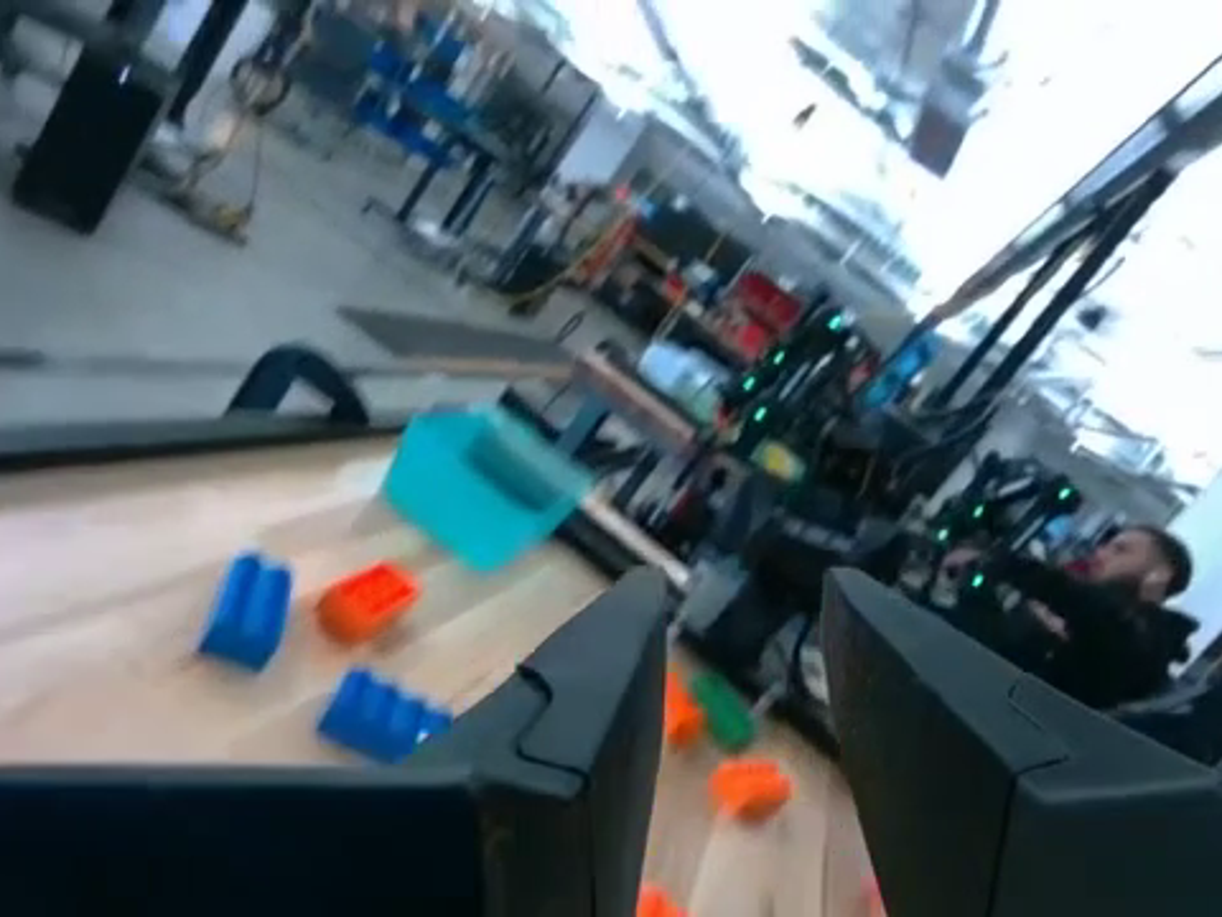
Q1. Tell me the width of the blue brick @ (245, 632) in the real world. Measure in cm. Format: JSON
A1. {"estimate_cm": 3.3}

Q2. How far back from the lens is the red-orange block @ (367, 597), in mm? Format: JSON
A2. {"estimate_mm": 475}

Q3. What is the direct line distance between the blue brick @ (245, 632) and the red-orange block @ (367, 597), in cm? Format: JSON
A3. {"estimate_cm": 8.7}

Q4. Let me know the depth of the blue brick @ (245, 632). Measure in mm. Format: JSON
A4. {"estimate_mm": 392}

